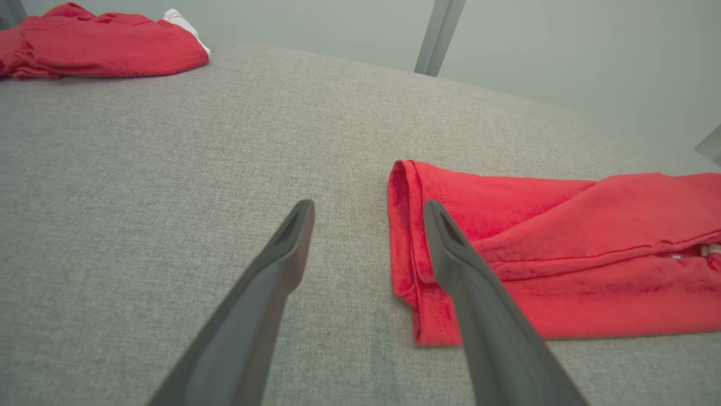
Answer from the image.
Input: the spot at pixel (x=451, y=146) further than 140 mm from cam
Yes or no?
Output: Yes.
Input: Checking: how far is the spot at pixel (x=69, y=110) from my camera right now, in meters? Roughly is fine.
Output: About 0.21 m.
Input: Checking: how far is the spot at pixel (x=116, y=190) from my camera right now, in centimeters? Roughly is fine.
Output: About 17 cm.
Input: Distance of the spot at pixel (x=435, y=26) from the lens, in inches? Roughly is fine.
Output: About 26 in.
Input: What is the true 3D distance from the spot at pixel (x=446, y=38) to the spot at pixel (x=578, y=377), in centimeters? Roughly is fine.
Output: About 73 cm.
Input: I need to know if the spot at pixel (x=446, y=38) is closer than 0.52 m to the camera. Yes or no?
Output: No.
